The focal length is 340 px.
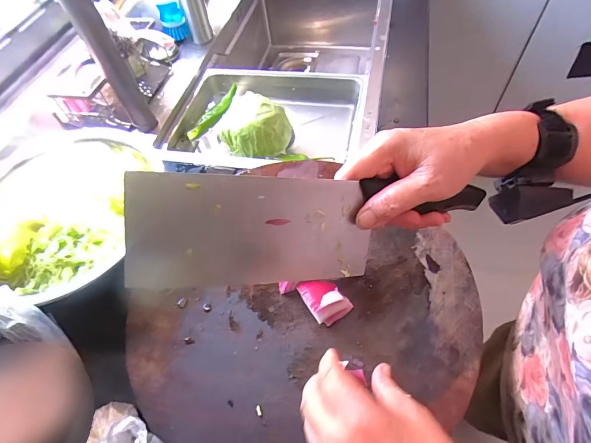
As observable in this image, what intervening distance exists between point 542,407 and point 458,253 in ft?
0.512

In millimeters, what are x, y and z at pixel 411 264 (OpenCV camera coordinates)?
(128, 48, 375)

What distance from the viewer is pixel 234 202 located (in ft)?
0.764

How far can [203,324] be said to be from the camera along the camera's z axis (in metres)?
0.356

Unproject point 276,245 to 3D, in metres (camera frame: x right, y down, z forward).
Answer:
(-0.014, 0.018, 0.255)

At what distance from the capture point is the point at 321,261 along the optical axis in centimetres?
27.2

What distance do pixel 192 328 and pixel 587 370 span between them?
31.9 centimetres

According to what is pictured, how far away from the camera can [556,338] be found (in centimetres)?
24.2

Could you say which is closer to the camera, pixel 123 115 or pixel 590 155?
pixel 590 155

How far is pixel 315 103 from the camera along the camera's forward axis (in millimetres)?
711

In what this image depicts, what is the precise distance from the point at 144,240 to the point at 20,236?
426 millimetres

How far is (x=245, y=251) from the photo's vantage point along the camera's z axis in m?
0.247

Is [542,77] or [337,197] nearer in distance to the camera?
[337,197]

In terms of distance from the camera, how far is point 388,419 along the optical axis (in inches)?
8.21

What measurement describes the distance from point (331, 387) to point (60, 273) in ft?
1.144

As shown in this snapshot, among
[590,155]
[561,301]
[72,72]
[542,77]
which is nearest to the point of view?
[561,301]

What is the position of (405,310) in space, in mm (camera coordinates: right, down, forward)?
(112, 91, 347)

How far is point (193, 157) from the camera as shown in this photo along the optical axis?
0.565 metres

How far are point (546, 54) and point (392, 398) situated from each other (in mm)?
1204

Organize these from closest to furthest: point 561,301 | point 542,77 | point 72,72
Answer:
point 561,301, point 72,72, point 542,77

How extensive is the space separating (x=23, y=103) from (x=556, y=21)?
1308 mm

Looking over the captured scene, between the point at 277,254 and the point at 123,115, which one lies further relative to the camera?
the point at 123,115

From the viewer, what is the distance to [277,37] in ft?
3.629
